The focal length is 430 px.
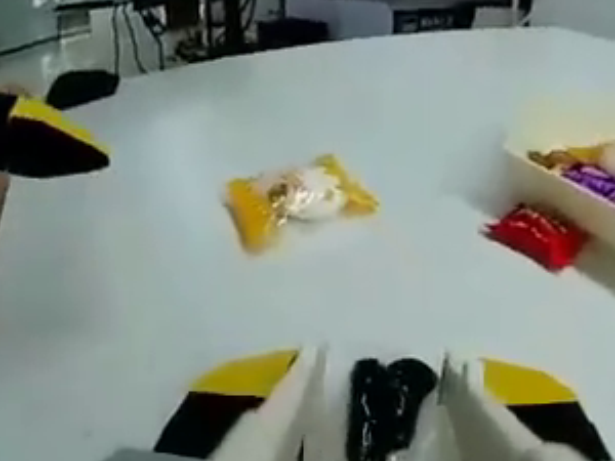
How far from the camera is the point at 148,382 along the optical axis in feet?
0.483

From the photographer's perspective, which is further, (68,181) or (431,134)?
(431,134)

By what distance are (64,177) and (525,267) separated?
0.312m

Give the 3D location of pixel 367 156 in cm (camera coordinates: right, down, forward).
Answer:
(4.1, -5.0, 29.1)

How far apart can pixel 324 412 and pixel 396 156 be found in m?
0.198

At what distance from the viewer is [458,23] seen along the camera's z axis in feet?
6.986

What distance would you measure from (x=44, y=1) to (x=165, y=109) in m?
6.137

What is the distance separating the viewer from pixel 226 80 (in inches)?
19.18

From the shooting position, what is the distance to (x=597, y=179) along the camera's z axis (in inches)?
7.48

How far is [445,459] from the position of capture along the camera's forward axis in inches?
4.49

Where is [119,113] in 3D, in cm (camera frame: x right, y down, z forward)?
(-20.0, -11.3, 41.1)

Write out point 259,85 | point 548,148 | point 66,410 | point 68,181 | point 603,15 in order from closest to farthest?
point 66,410, point 548,148, point 68,181, point 259,85, point 603,15

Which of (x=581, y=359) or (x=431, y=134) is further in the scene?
(x=431, y=134)

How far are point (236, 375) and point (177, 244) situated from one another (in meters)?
0.134

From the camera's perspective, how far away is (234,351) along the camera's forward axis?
160 mm

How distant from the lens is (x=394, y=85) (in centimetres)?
44.3

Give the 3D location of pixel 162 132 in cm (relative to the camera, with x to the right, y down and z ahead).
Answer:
(-12.7, -8.0, 35.4)

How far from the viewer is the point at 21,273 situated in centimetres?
19.9

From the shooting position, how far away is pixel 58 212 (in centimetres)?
25.2

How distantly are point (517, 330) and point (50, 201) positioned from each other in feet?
0.942

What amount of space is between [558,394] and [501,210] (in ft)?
0.542

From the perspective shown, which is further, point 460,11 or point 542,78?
point 460,11

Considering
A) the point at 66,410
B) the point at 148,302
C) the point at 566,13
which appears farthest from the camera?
the point at 566,13
